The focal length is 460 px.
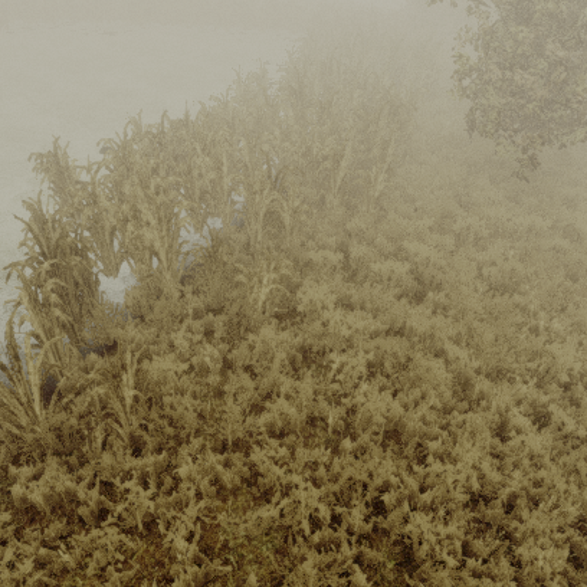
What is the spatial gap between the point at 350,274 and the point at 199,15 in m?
28.3

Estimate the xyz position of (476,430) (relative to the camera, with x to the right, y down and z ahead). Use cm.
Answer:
(200, 150, 528)

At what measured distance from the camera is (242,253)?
798cm

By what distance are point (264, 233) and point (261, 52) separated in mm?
21071

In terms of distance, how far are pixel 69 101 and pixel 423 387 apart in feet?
57.3

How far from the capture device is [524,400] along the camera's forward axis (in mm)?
5820

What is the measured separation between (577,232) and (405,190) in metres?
3.33

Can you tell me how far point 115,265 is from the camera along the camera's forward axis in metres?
7.52

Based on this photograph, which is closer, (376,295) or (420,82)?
(376,295)

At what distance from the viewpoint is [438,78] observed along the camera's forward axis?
56.1ft

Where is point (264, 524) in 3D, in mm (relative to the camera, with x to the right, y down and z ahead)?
(-290, 2145, 4402)

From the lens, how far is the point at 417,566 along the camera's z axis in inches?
176

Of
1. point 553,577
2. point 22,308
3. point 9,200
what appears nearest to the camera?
point 553,577

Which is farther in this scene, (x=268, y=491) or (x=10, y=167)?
(x=10, y=167)

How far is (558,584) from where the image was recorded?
410cm

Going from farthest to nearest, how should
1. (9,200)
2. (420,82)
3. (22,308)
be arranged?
(420,82), (9,200), (22,308)

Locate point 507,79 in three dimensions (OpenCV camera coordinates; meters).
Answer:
(4.52, -4.57, 9.85)

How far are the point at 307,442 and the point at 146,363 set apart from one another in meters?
2.15

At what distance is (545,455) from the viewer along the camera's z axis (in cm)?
535

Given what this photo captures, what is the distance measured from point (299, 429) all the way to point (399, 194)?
6301 millimetres

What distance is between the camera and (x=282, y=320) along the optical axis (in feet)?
23.2

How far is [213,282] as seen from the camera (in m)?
6.53

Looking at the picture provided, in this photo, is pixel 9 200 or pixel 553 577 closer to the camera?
pixel 553 577
